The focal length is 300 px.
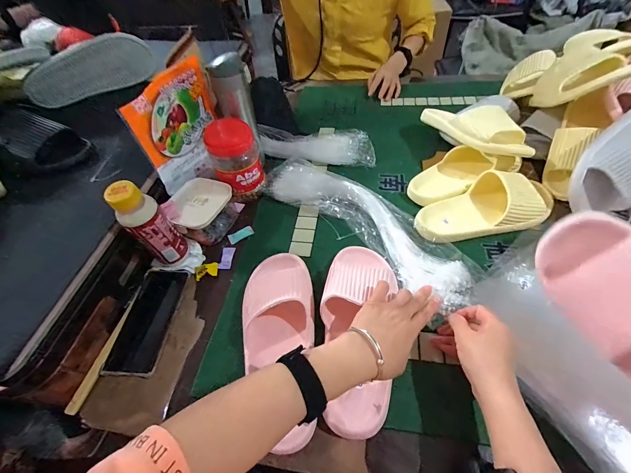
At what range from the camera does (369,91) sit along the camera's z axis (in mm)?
824

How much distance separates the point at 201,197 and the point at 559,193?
0.635m

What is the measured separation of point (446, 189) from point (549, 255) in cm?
24.9

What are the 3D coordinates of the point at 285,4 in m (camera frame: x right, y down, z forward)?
(-0.089, -0.685, 0.885)

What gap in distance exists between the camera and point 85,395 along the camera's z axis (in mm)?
407

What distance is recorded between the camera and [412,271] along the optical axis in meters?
0.460

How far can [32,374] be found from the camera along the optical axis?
0.356 meters

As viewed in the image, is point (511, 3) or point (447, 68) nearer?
point (447, 68)

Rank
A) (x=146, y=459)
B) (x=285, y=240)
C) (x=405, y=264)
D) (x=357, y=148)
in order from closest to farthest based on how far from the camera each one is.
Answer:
(x=146, y=459), (x=405, y=264), (x=285, y=240), (x=357, y=148)

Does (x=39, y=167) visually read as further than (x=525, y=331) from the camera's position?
Yes

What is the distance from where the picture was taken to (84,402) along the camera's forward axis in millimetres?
403

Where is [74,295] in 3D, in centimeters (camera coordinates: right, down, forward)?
(-31.8, 7.8, 39.6)

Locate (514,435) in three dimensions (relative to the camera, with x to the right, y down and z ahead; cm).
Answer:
(18.0, 18.0, 27.1)

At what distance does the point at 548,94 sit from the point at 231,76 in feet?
1.901

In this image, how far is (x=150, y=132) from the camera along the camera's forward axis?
473mm

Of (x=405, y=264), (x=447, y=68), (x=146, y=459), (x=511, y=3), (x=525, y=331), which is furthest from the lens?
(x=511, y=3)

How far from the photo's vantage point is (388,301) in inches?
14.66

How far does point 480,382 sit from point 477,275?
17.9cm

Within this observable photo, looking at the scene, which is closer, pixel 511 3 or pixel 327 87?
pixel 327 87

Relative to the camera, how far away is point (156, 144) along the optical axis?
486 mm

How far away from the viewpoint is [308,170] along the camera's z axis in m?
0.575

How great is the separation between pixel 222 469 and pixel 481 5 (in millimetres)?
2558

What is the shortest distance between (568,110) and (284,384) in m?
0.721
